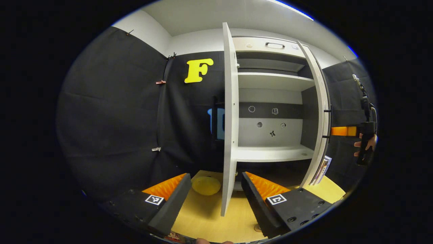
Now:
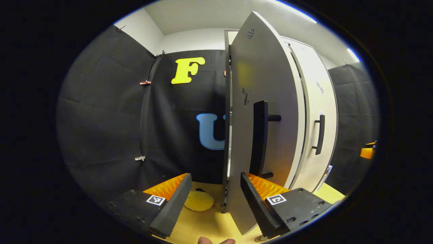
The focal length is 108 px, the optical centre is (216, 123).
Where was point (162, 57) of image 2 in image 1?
[174, 58]
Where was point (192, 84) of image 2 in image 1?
[203, 83]
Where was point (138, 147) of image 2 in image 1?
[155, 139]
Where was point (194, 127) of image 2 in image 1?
[205, 121]
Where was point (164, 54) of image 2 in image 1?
[176, 56]
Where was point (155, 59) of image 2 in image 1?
[167, 60]
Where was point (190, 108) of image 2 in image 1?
[203, 104]
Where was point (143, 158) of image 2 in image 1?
[159, 148]
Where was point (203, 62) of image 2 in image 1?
[211, 63]
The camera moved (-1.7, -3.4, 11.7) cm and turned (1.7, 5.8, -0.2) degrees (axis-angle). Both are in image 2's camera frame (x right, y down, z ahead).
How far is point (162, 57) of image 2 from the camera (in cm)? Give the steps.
Match in image 1: (174, 58)
Lens distortion: too large to triangulate
Estimated depth ≈ 82.4 cm
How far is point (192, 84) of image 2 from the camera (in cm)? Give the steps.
Match in image 1: (203, 83)
Lens distortion: too large to triangulate
Estimated depth ≈ 84.7 cm
